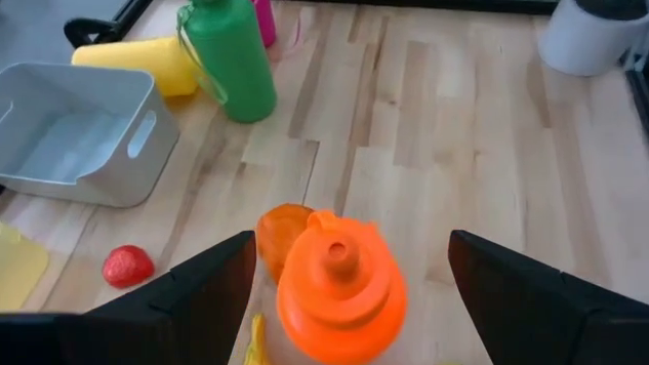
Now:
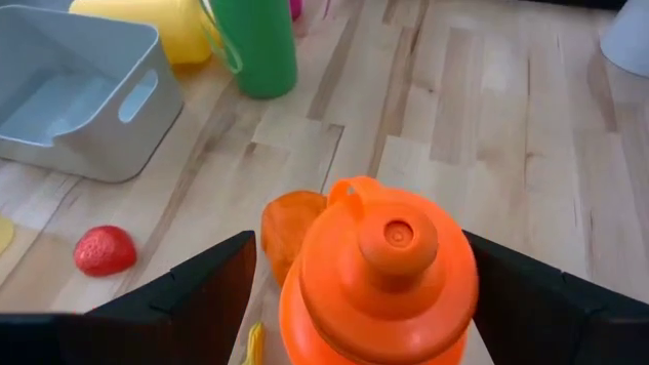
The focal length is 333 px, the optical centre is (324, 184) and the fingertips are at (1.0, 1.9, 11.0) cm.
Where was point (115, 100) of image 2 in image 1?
[124, 142]
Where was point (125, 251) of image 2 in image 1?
[144, 265]
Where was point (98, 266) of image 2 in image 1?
[124, 279]
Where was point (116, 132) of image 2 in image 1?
[126, 167]
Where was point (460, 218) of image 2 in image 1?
[419, 213]
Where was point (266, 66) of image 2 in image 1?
[247, 96]
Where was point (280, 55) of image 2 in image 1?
[259, 86]
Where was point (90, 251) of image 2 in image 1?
[116, 268]
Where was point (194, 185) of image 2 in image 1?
[196, 204]
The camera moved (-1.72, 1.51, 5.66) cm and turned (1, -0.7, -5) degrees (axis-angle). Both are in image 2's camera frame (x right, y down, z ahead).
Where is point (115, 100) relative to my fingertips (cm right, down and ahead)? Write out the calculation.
In image 1: (124, 142)
Lens distortion: small
Corrected for the turn = (124, 142) rotated by (-1, 0.7, 5) degrees = (134, 131)
Parallax in y = 131 − 100 = 31 px
Pixels from centre = 131 − 184 = -53 px
Depth = (focal length × move down − pixels from centre × move ahead) / parallax = (333 × 1.51 − (-53) × 5.66) / 31 = (502.83 − (-299.98)) / 31 = 802.81 / 31 = 25.9 cm
Right of the camera ≈ -16.5 cm
Down from the camera ≈ -6.6 cm
Offset = (right, down, depth) − fingertips = (-16.5, -6.6, 25.9) − (1.0, 1.9, 11.0) = (-17.5, -8.5, 14.9) cm
Between the fingers? no
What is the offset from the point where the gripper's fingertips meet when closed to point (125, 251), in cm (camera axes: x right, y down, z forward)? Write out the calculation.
In image 1: (144, 265)
Lens distortion: small
Corrected for the turn = (144, 265) rotated by (-1, 0.7, 5) degrees = (142, 255)
Parallax in x = 142 − 125 = 17 px
Pixels from centre = 142 − 324 = -182 px
Depth = (focal length × move right − pixels from centre × move ahead) / parallax = (333 × (-1.72) − (-182) × 5.66) / 17 = (-572.76 − (-1030.12)) / 17 = 457.36 / 17 = 26.9 cm
Right of the camera ≈ -16.3 cm
Down from the camera ≈ 5.5 cm
Offset = (right, down, depth) − fingertips = (-16.3, 5.5, 26.9) − (1.0, 1.9, 11.0) = (-17.3, 3.6, 15.9) cm
Between the fingers? no
